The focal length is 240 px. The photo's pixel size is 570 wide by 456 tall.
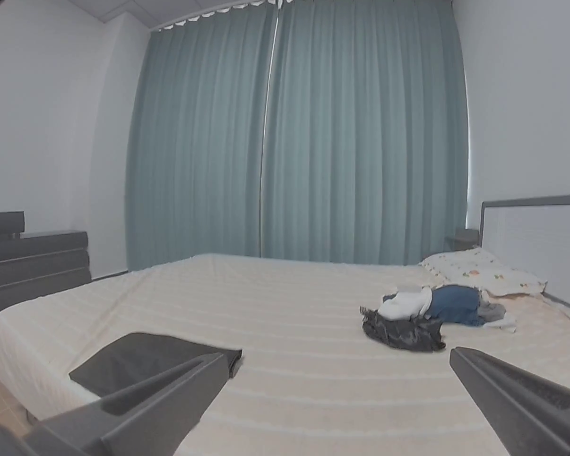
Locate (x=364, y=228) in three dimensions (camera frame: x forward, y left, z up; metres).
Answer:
(1.862, -0.620, 0.001)

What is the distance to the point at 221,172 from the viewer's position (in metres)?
2.167

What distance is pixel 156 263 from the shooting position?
8.044 ft

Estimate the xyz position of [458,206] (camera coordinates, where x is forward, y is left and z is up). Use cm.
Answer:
(163.0, -136.2, 17.8)

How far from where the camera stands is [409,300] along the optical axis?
0.627 m

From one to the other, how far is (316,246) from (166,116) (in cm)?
198.0

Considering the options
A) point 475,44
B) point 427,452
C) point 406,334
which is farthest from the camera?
point 475,44

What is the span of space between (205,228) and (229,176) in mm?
517

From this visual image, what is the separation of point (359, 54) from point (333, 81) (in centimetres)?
35.3

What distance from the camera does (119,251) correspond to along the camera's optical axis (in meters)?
2.459

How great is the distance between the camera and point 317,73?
1.877 metres

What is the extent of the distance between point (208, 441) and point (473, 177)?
2.067 meters

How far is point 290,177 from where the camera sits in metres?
2.004

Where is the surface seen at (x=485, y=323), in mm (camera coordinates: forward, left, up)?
(560, -602, -298)

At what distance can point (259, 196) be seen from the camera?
2.083 meters

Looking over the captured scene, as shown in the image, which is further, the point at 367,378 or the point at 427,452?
the point at 367,378

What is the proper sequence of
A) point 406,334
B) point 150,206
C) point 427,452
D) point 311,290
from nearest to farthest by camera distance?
1. point 427,452
2. point 406,334
3. point 311,290
4. point 150,206

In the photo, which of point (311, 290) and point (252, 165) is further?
point (252, 165)

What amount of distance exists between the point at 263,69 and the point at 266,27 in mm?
487

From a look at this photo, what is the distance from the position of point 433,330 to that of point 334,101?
1.864 m

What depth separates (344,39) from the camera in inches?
70.67

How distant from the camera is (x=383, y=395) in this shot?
378 mm

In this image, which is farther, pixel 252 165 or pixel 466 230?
pixel 252 165
